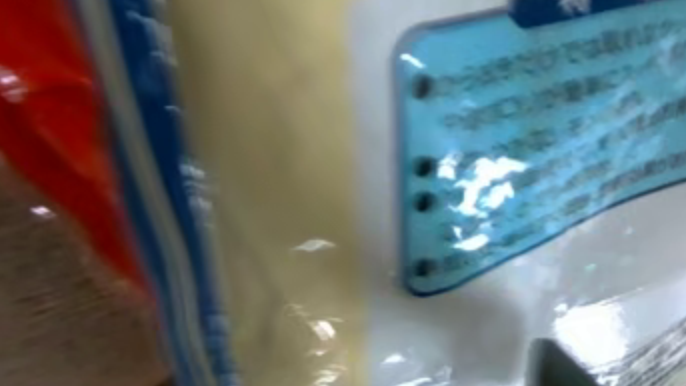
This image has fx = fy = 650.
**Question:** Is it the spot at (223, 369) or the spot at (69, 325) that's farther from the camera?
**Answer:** the spot at (69, 325)

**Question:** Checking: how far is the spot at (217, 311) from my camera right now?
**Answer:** 8.4 centimeters

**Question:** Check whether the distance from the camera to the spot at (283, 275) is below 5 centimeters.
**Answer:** no

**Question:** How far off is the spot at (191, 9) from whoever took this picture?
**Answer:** 6.9 centimeters

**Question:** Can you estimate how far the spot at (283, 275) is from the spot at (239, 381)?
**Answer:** 1.6 centimeters

